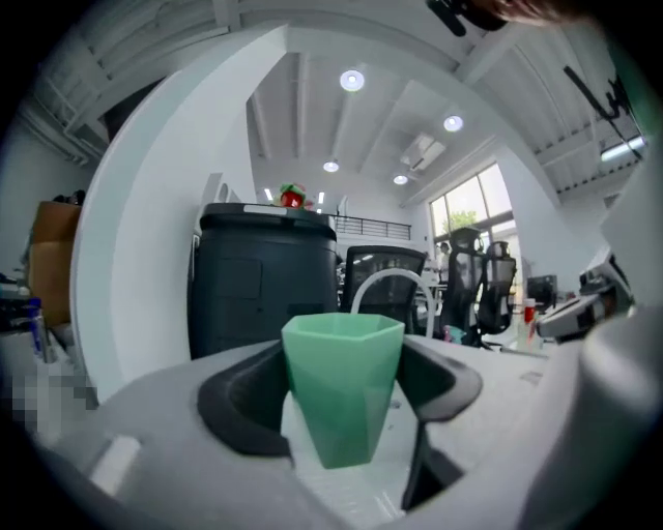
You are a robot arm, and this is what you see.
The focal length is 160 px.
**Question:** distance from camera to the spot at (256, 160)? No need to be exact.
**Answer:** It's roughly 565 centimetres from the lens.

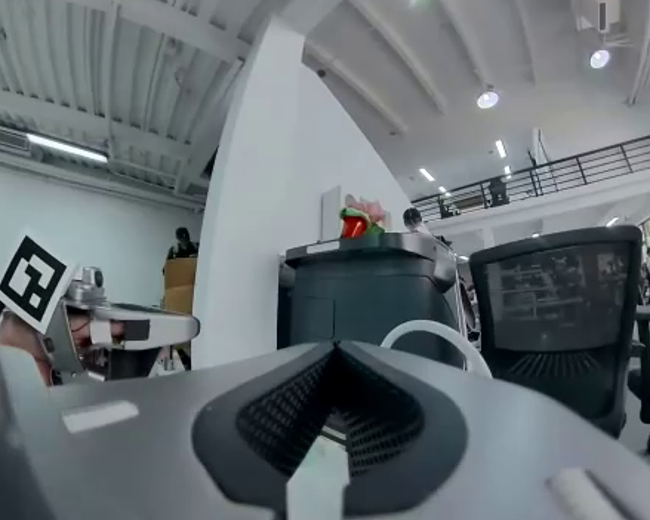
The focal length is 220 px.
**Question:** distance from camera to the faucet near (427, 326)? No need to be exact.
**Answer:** It's roughly 31 centimetres from the lens.

